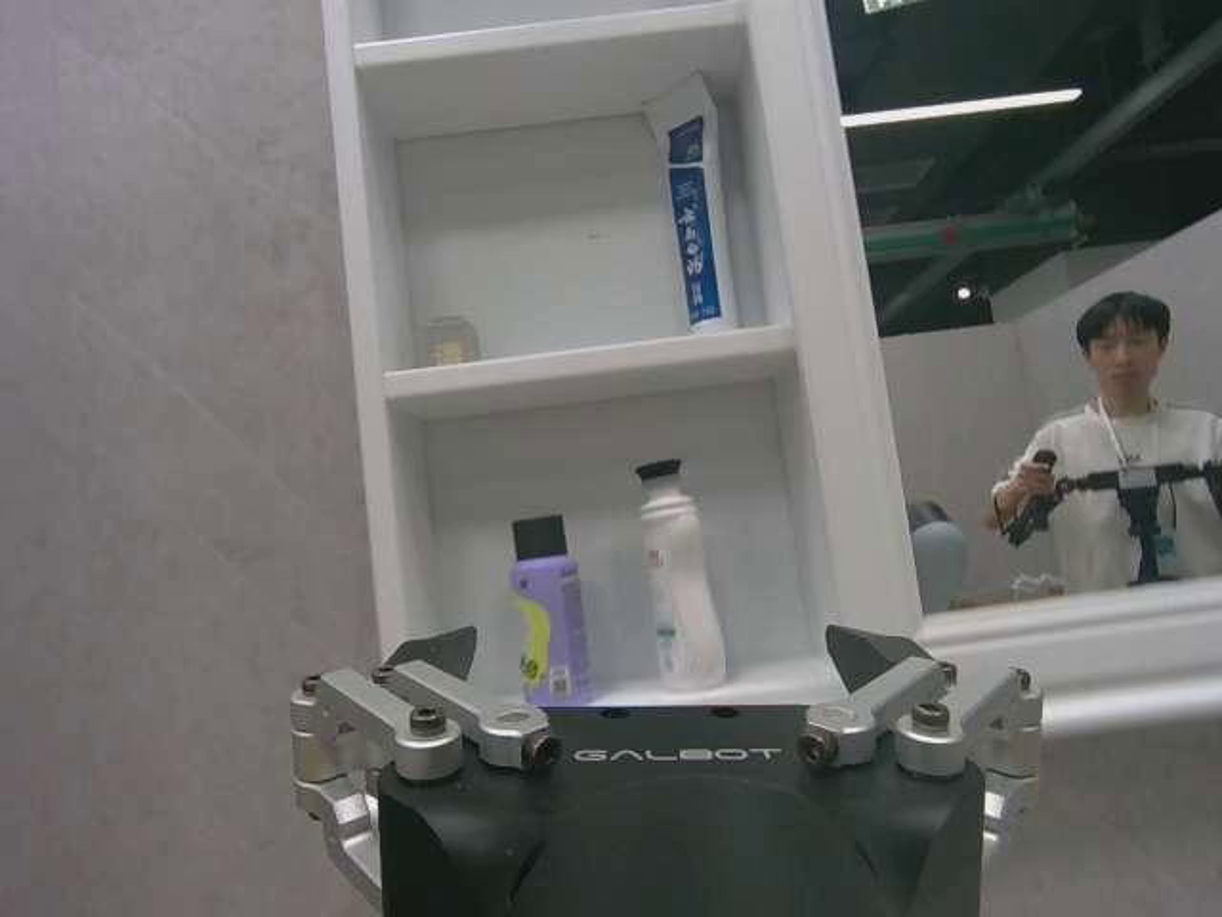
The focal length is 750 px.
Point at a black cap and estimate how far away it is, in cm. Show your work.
Location: (537, 535)
Edge pixels: (514, 541), (563, 534)
Size in the image = sqrt((563 - 514)^2 + (541 - 534)^2) = 49 px
True size: about 3.3 cm
Distance = focal length * true size / size in the image = 750 * 3.3 / 49 = 50.5 cm
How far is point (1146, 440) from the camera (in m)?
0.51
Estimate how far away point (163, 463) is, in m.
0.58
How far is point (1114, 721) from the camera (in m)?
0.45
